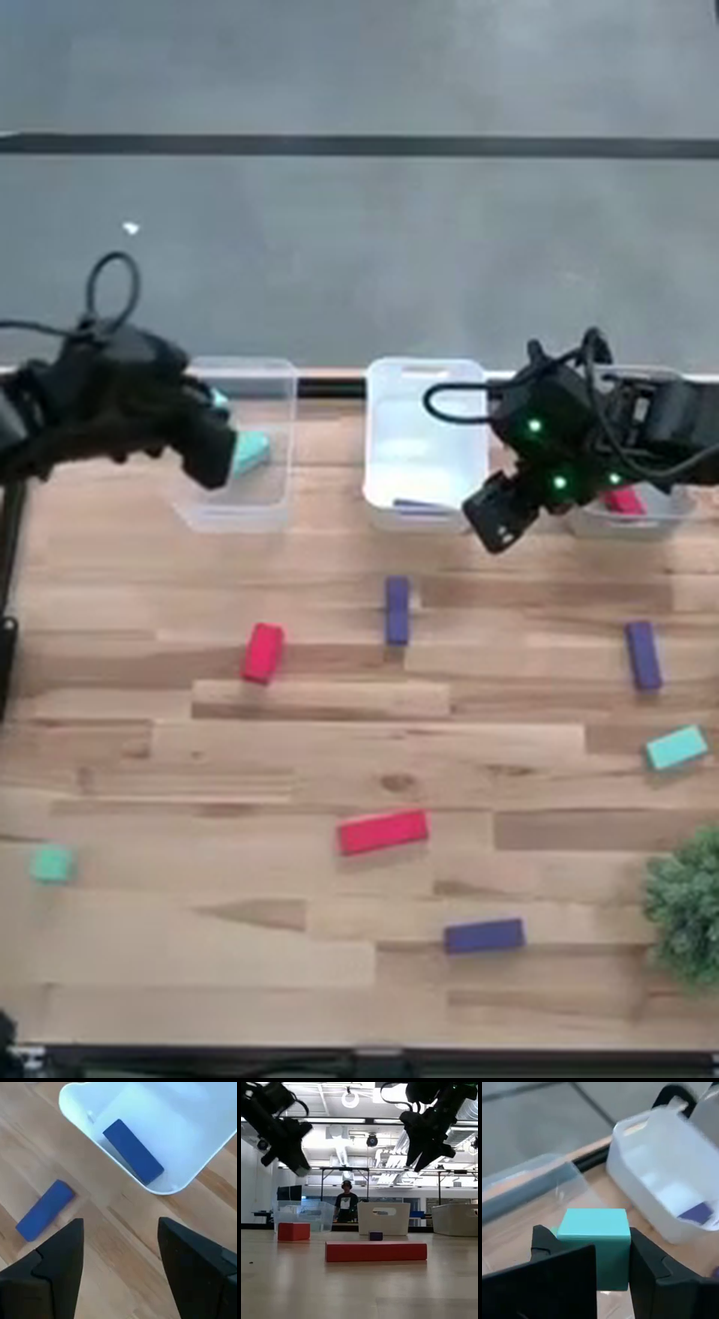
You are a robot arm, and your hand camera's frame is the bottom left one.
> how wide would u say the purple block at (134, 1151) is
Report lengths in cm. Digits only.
2.5
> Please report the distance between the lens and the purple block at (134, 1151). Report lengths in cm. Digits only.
26.1
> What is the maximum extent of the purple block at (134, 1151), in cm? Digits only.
7.5
